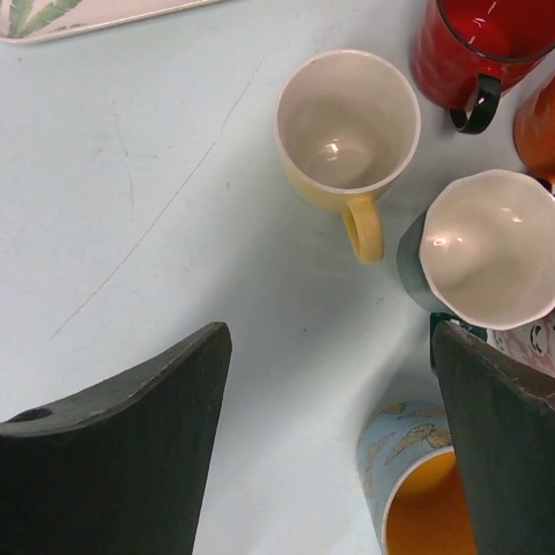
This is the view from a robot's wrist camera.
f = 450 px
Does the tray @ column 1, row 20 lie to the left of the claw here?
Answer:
yes
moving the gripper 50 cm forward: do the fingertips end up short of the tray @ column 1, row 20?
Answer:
no
